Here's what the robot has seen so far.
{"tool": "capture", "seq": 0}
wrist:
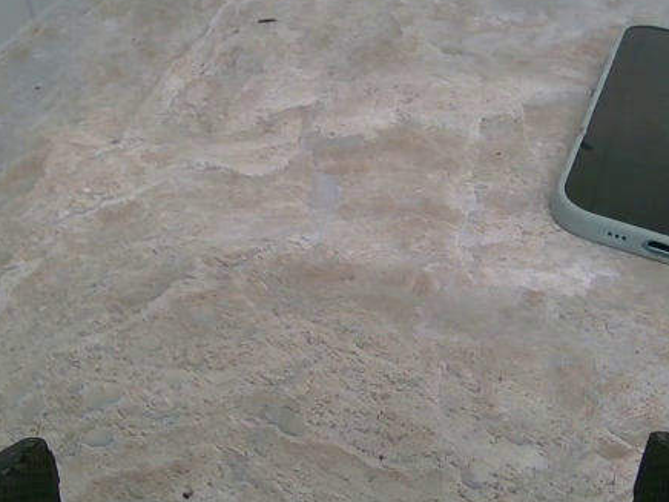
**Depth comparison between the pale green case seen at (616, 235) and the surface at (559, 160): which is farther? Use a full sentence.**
In this photo, of the pale green case seen at (616, 235) and the surface at (559, 160), the more distant one is the surface at (559, 160).

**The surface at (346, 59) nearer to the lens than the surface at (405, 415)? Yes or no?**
No

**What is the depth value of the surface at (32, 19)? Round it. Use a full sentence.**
Relative to the camera, the surface at (32, 19) sits at a depth of 40 cm.

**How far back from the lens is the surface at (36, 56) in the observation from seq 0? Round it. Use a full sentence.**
Judging by eye, the surface at (36, 56) in the observation from seq 0 is 29 cm from the camera.

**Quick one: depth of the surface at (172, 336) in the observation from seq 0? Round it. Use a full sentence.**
The z-distance from the camera to the surface at (172, 336) in the observation from seq 0 is 17 cm.

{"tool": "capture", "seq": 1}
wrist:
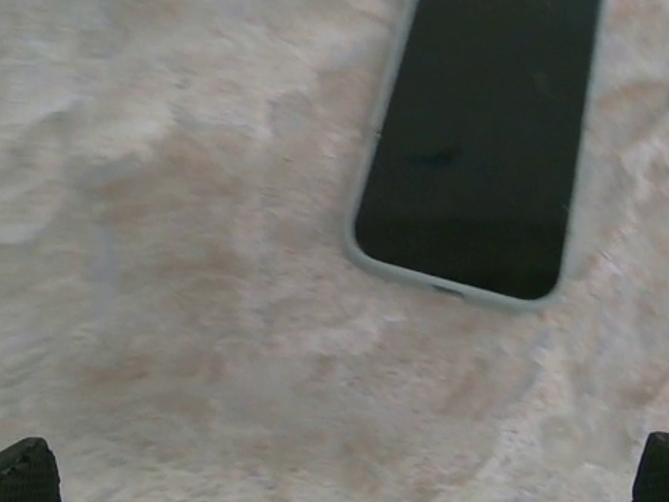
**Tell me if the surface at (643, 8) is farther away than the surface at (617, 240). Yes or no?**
Yes

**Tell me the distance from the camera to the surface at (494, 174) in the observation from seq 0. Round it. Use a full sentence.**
Judging by eye, the surface at (494, 174) in the observation from seq 0 is 22 cm from the camera.

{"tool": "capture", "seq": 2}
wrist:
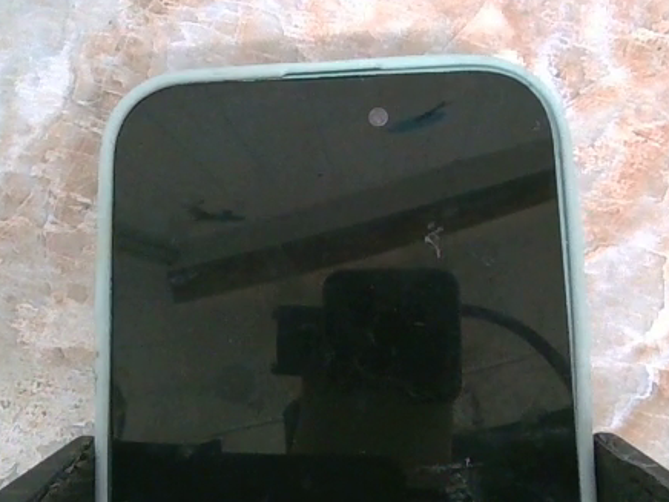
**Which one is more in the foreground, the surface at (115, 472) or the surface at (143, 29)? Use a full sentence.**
Of the surface at (115, 472) and the surface at (143, 29), the camera is closer to the surface at (115, 472).

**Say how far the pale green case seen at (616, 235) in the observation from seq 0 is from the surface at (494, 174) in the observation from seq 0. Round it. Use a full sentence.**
Measured point to point, the pale green case seen at (616, 235) in the observation from seq 0 and the surface at (494, 174) in the observation from seq 0 are 5 cm apart.

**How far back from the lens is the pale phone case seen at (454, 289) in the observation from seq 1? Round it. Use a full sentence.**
Along the camera's viewing axis, the pale phone case seen at (454, 289) in the observation from seq 1 is 19 cm out.

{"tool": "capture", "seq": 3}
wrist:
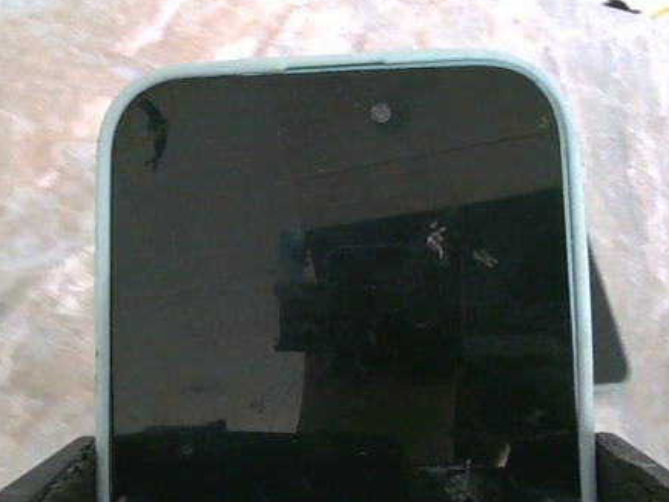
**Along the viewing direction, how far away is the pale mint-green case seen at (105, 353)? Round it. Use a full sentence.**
The camera depth at the pale mint-green case seen at (105, 353) is 9 cm.

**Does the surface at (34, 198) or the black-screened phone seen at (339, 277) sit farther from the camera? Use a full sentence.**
Checking the surface at (34, 198) against the black-screened phone seen at (339, 277), the farther from the camera turns out to be the surface at (34, 198).

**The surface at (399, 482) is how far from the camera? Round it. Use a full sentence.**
The camera sees the surface at (399, 482) at a depth of 9 cm.

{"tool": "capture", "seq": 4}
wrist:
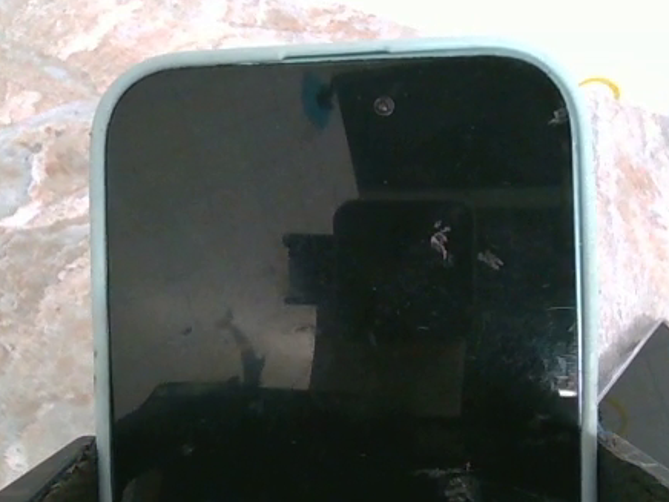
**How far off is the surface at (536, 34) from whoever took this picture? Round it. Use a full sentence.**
The camera sees the surface at (536, 34) at a depth of 58 cm.

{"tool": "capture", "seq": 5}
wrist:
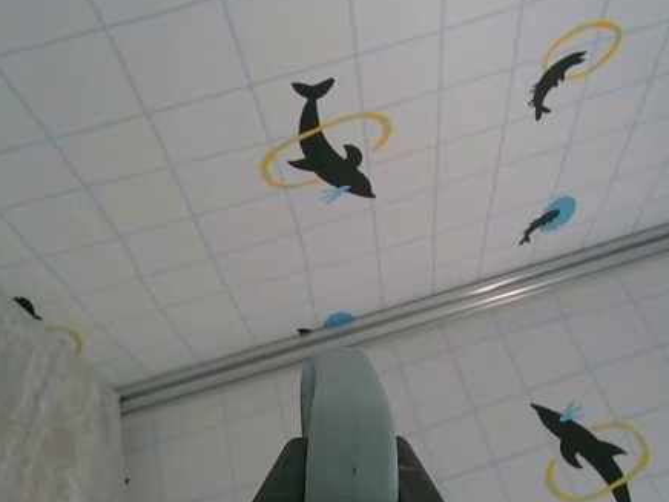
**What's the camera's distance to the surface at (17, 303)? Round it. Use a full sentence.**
Relative to the camera, the surface at (17, 303) sits at a depth of 59 cm.

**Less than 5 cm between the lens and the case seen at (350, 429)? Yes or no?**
No

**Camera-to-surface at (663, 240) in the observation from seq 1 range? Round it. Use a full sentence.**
The range from the camera to the surface at (663, 240) in the observation from seq 1 is 21 cm.

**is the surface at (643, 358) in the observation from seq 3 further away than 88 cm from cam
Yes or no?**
No

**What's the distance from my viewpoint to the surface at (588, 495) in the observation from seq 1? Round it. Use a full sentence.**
Seen from the camera, the surface at (588, 495) in the observation from seq 1 lies at a depth of 18 cm.

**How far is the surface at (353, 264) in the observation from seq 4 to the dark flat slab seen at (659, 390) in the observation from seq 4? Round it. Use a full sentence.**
The distance from the surface at (353, 264) in the observation from seq 4 to the dark flat slab seen at (659, 390) in the observation from seq 4 is 40 cm.

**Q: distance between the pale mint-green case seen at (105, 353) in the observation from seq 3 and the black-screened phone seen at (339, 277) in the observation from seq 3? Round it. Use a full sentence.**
Measured in 3D, the distance from the pale mint-green case seen at (105, 353) in the observation from seq 3 to the black-screened phone seen at (339, 277) in the observation from seq 3 is 4 cm.

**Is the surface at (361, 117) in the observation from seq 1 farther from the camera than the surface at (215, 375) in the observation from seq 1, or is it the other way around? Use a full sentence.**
Of the surface at (361, 117) in the observation from seq 1 and the surface at (215, 375) in the observation from seq 1, the one sitting further away is the surface at (361, 117) in the observation from seq 1.

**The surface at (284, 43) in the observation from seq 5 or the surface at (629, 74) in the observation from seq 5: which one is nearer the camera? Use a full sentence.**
Out of the surface at (284, 43) in the observation from seq 5 and the surface at (629, 74) in the observation from seq 5, closest to the camera is the surface at (284, 43) in the observation from seq 5.

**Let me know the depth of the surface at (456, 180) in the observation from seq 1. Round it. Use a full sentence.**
The camera is separated from the surface at (456, 180) in the observation from seq 1 by 20 cm.

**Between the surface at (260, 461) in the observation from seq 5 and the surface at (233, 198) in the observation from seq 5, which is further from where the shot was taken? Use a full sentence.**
Of the surface at (233, 198) in the observation from seq 5 and the surface at (260, 461) in the observation from seq 5, the one with the larger depth is the surface at (260, 461) in the observation from seq 5.

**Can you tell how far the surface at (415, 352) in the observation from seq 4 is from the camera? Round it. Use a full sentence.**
Looking through the camera, the surface at (415, 352) in the observation from seq 4 is about 9 cm away.

